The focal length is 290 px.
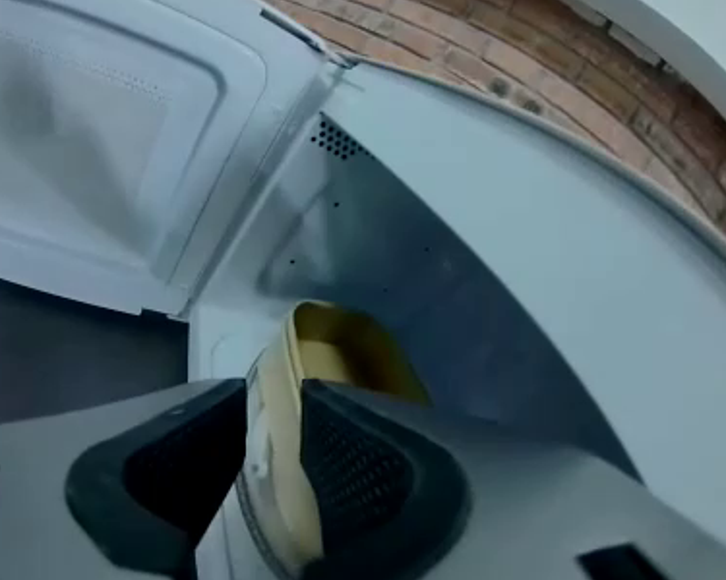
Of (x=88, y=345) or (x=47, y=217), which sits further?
(x=88, y=345)

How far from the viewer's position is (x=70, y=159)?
0.101 meters

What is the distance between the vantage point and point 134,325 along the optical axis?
0.640 ft

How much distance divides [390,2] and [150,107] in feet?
2.279

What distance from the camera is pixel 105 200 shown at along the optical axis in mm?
129

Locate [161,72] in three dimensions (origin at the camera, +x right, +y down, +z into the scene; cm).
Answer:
(-9.5, -10.7, 9.4)

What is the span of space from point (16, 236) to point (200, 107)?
167 mm

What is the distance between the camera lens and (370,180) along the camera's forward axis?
0.654ft

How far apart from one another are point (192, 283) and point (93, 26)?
185 millimetres

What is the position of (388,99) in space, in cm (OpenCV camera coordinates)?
(1.3, -7.2, 9.9)

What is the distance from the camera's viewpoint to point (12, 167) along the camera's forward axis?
81 millimetres

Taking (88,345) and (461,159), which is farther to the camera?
(88,345)

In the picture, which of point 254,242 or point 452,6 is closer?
point 254,242

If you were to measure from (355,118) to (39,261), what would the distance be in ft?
0.780

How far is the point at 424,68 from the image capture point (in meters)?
0.510

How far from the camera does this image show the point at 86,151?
0.337ft

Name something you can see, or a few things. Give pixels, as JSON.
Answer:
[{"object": "yellowish container", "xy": [328, 345]}]

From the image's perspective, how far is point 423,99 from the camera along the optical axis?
8.7 centimetres
